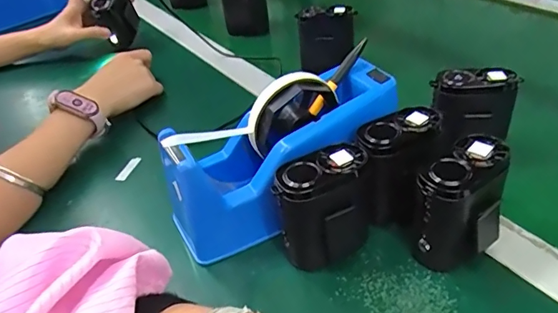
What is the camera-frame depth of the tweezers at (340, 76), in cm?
39.7
